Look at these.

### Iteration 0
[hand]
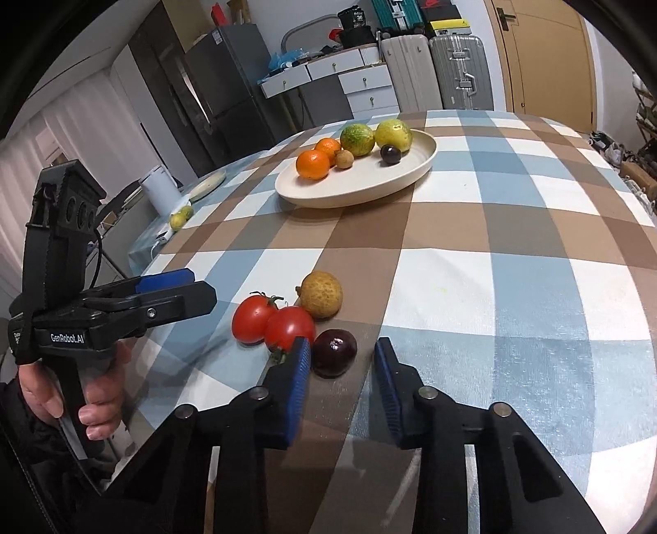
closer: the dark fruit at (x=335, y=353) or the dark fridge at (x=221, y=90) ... the dark fruit
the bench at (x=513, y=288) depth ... 0.125 m
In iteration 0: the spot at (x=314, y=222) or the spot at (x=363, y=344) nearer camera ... the spot at (x=363, y=344)
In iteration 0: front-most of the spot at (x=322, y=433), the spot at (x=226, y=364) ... the spot at (x=322, y=433)

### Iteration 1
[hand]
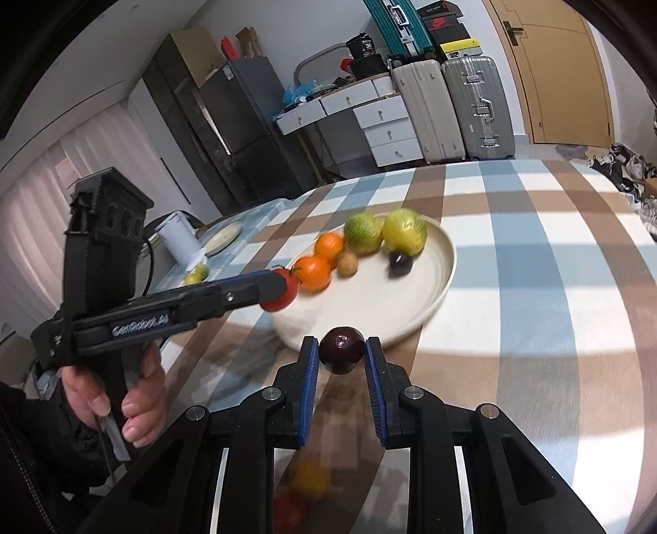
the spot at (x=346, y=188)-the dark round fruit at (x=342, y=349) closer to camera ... the dark round fruit at (x=342, y=349)
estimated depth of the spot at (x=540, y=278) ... 0.170 m

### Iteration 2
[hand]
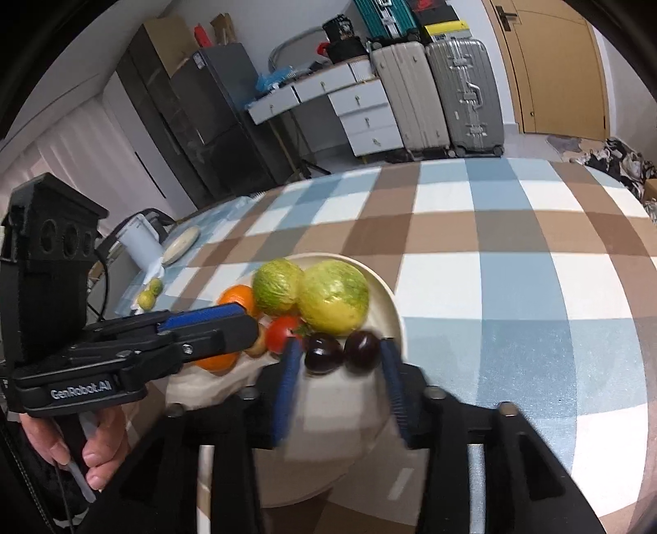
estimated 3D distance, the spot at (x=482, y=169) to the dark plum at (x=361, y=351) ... 0.277 m
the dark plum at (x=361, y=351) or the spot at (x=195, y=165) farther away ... the spot at (x=195, y=165)
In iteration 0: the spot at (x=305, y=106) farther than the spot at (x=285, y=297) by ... 1.634 m

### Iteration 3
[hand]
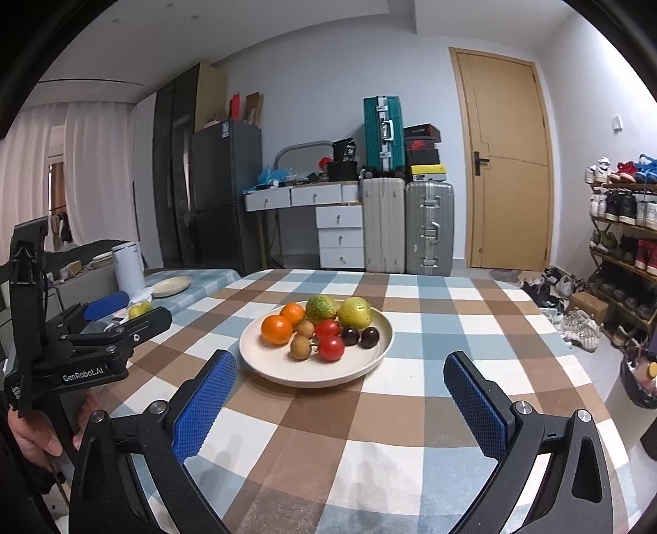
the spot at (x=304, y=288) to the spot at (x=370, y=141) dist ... 1.482 m
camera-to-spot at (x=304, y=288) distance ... 0.531 m
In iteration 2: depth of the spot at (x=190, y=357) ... 0.100 m
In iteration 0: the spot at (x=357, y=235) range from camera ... 0.201 m
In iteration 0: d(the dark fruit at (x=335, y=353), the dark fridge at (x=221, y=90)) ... 2.310 m
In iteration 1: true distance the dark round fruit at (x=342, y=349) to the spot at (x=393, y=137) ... 1.688 m
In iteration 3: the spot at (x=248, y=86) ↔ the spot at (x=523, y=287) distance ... 3.116 m
